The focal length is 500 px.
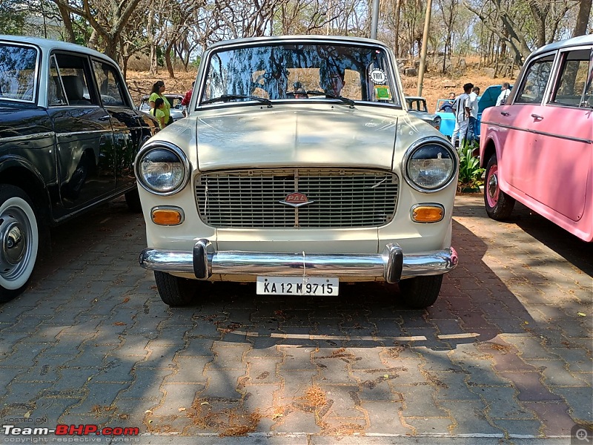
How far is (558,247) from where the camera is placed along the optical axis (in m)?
5.09

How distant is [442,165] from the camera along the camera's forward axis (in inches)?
114

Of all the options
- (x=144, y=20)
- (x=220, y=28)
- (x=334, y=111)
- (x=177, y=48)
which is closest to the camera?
(x=334, y=111)

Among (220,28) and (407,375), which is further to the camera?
(220,28)

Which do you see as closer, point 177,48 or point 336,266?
point 336,266

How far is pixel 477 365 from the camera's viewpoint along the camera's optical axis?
284cm

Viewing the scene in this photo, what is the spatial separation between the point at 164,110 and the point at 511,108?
596cm

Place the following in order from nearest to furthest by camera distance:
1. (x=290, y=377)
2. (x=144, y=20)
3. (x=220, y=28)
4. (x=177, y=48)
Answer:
(x=290, y=377)
(x=220, y=28)
(x=144, y=20)
(x=177, y=48)

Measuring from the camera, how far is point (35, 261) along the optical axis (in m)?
4.20

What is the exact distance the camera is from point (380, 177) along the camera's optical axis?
9.45 ft

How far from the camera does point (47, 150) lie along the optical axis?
3.87 meters

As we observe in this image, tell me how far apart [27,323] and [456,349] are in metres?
2.76

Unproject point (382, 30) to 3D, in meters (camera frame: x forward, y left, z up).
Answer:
(34.62, -5.91, 13.22)

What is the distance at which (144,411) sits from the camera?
2.40m

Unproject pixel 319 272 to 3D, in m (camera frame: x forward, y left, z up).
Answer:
(2.77, -0.13, -0.28)

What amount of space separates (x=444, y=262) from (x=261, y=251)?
105cm

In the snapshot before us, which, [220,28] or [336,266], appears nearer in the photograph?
[336,266]

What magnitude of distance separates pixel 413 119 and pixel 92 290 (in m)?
2.76

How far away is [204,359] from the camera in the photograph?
2.89 m

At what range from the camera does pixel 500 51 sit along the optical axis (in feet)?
117

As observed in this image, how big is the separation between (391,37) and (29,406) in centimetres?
3738

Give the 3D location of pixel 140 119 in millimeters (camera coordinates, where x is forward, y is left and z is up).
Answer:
(6070, 1887, 1250)

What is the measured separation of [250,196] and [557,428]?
1923mm
